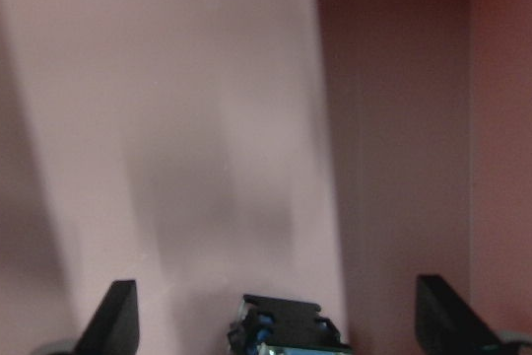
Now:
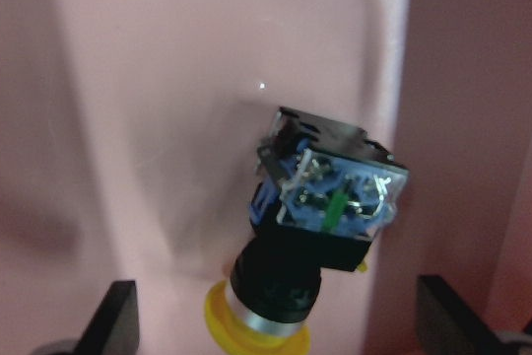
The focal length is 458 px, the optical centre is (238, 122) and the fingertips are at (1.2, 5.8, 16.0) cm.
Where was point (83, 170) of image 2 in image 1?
out of view
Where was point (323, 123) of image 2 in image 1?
[280, 308]
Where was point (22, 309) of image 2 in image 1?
out of view
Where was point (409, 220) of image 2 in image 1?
out of view
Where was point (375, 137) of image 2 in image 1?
[328, 311]
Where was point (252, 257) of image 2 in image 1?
out of view
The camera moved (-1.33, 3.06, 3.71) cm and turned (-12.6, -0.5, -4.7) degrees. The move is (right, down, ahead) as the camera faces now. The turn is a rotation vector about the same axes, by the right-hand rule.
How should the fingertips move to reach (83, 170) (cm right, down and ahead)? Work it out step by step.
Match in image 1: out of view, so can't triangulate
Depth: about 14.2 cm
Right of the camera = (x - centre x) * depth / focal length = (83 - 238) * 14.2 / 458 = -4.8 cm
Down from the camera = (y - centre y) * depth / focal length = (170 - 122) * 14.2 / 458 = 1.5 cm
From the fingertips = (right, down, depth) - fingertips = (-4.8, 1.5, 14.2) - (1.2, 5.8, 16.0) = (-6.0, -4.3, -1.8) cm
If I closed now, would that point be between the fingertips? no
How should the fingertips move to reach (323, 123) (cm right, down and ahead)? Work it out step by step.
Match in image 1: (280, 308)
Lens distortion: small
With the camera's turn undone = (280, 308) rotated by (12.6, 0.5, 4.7) degrees = (271, 202)
Parallax in y = 202 - 123 = 79 px
Pixels from centre = 202 - 122 = 80 px
Depth = (focal length * move down - pixels from centre * move ahead) / parallax = (458 * 3.06 - 80 * 3.71) / 79 = (1401.48 - 296.8) / 79 = 1104.68 / 79 = 14.0 cm
Right of the camera = (x - centre x) * depth / focal length = (323 - 238) * 14.0 / 458 = 2.6 cm
Down from the camera = (y - centre y) * depth / focal length = (123 - 122) * 14.0 / 458 = 0.0 cm
From the fingertips = (right, down, depth) - fingertips = (2.6, 0.0, 14.0) - (1.2, 5.8, 16.0) = (1.4, -5.8, -2.0) cm
If I closed now, would that point be between the fingertips? no
